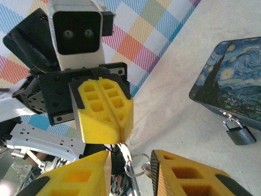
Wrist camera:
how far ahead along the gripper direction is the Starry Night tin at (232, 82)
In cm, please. 17.0
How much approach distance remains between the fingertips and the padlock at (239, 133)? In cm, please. 13.7
